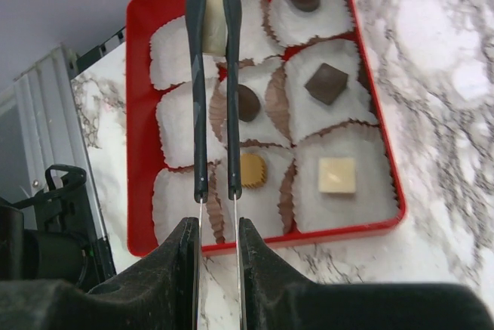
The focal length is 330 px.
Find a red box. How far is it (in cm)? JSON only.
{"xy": [143, 151], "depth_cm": 29.6}
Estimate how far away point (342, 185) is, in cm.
24.3
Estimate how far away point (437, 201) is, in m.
0.236
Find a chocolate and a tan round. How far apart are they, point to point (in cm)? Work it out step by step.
Chocolate: at (326, 84), depth ≈ 26.5 cm
Tan round: at (252, 162), depth ≈ 27.5 cm
Difference across the image ≈ 8.6 cm
Depth difference = 27.5 - 26.5 = 1.0 cm
Total distance = sqrt(difference across the image^2 + depth difference^2) = sqrt(8.6^2 + 1.0^2) = 8.7 cm
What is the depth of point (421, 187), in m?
0.242
